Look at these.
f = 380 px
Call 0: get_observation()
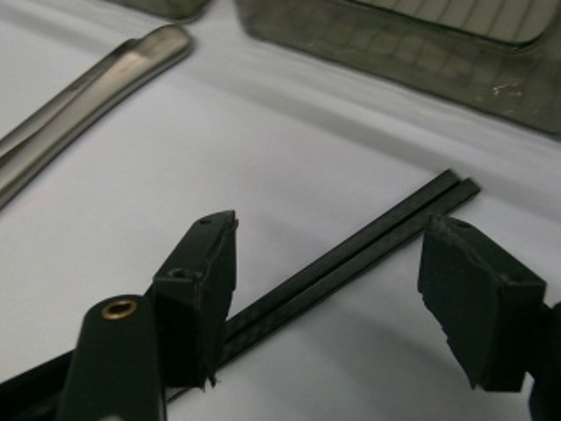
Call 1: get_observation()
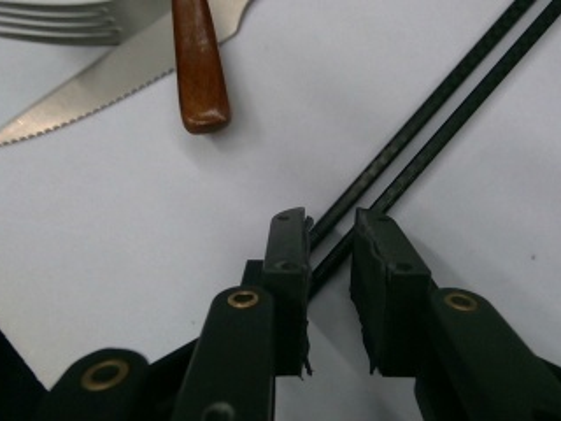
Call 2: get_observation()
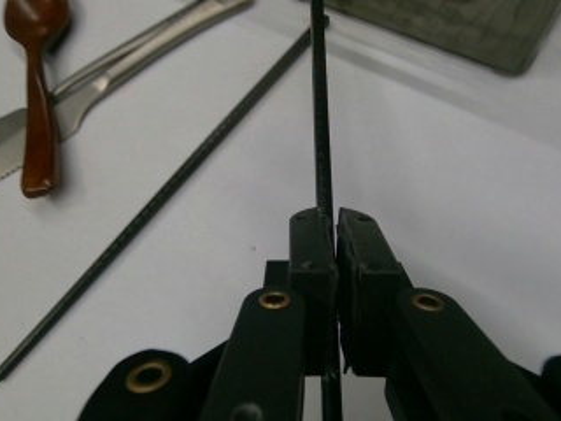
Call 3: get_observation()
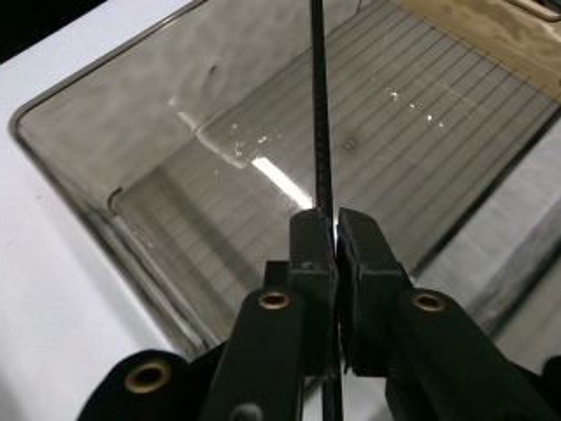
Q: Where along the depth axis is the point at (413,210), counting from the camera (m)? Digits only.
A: 0.206
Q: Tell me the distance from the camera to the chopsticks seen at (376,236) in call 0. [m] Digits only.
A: 0.127
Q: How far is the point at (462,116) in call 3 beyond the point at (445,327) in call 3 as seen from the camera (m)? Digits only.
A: 0.165
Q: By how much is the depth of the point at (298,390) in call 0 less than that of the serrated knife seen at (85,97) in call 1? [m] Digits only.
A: 0.028
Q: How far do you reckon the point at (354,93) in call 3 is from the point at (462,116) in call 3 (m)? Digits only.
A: 0.066
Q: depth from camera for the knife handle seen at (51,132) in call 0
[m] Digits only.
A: 0.159
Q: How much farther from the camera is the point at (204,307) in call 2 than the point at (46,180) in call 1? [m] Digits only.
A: 0.024
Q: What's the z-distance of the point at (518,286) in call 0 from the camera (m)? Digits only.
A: 0.062
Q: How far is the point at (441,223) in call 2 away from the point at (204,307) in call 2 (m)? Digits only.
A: 0.106
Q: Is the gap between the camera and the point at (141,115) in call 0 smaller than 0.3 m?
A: Yep
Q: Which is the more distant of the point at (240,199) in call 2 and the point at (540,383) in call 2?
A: point at (240,199) in call 2
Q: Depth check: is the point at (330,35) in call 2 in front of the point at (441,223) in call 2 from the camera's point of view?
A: Nope
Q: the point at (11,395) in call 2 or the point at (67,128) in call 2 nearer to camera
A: point at (11,395) in call 2
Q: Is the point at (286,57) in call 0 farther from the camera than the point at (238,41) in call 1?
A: Yep
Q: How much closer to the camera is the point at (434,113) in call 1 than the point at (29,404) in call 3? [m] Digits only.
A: 0.062
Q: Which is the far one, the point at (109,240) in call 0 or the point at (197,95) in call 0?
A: point at (197,95) in call 0
